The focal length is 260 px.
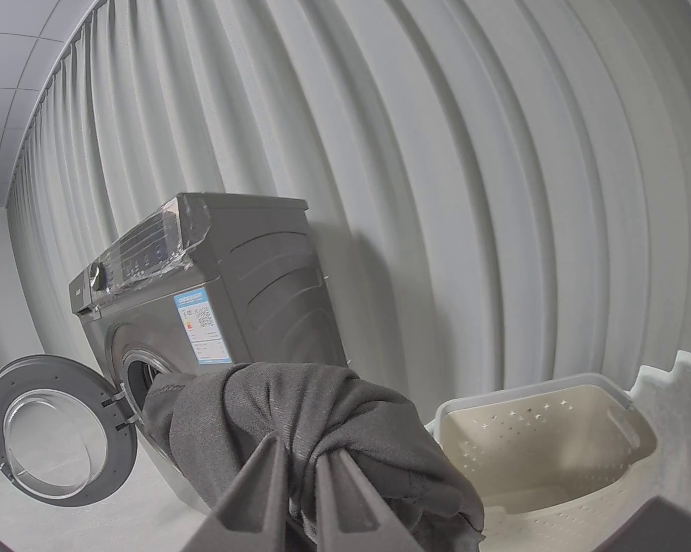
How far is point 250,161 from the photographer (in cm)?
80.8

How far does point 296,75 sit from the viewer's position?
0.75m

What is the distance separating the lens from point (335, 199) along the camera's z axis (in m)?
0.81

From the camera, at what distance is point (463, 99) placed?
2.112 ft

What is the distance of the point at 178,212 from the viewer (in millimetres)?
280

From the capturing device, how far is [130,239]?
32.1 centimetres

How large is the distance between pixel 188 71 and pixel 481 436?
1577mm

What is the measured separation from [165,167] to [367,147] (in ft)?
2.76

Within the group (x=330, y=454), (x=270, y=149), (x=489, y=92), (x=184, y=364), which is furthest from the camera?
(x=270, y=149)

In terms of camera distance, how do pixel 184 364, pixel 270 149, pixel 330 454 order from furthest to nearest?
pixel 270 149 → pixel 184 364 → pixel 330 454

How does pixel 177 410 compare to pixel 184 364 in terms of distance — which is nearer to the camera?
pixel 177 410

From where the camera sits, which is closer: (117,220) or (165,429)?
(165,429)

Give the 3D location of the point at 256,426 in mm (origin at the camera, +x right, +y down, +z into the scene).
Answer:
(-32, 58, 84)

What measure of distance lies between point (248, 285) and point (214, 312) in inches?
3.17

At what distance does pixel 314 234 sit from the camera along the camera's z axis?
2.546 ft

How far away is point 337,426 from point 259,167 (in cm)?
90.4

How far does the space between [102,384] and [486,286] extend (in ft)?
3.53

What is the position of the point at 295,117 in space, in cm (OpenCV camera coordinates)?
(-14.0, -51.1, 74.7)

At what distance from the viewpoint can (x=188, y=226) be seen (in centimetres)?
28.6

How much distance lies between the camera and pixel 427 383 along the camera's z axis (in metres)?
0.83

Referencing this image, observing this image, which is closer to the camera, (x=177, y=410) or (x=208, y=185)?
(x=177, y=410)

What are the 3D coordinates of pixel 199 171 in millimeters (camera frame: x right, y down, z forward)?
(-536, -415, 847)

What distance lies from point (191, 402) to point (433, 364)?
2.811 ft
